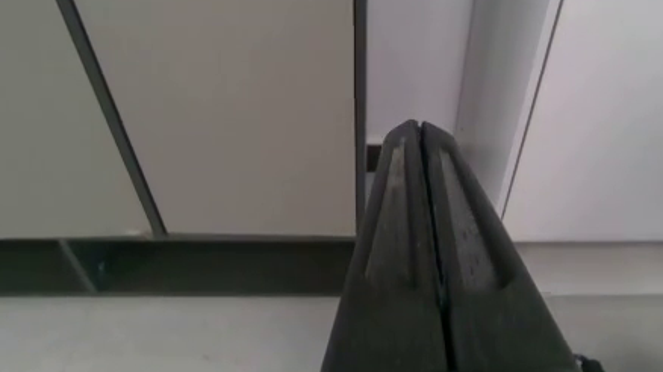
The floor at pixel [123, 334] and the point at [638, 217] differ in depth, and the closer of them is the point at [638, 217].
